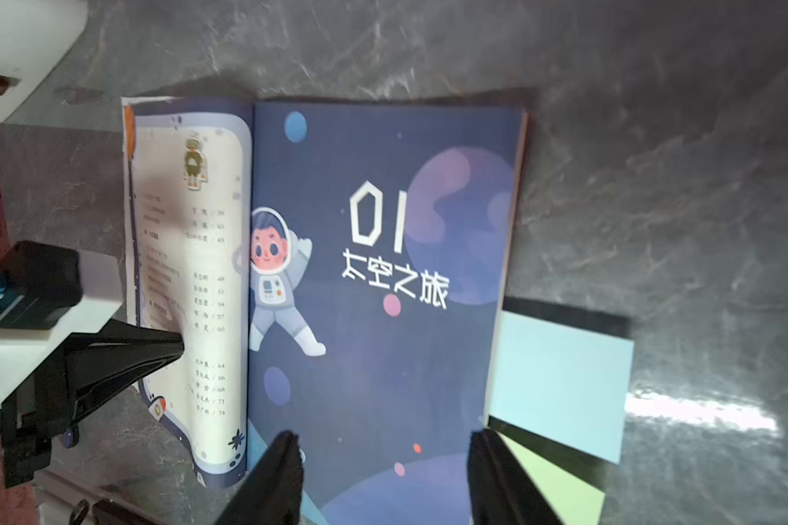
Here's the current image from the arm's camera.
the yellow sticky note seen at x=575, y=502 left or right of hand:
right
hand lateral shift for the book seen at x=318, y=222:
left: 1.6 inches
end effector to the yellow sticky note seen at x=575, y=502 axial:
2.1 inches
approach-axis distance from fingertips to the blue sticky note seen at x=560, y=375:
3.1 inches
up-down alignment to the yellow sticky note seen at x=575, y=502, tool frame:
down: 4.1 inches
TCP approach offset of the book seen at x=318, y=222:
6.5 inches
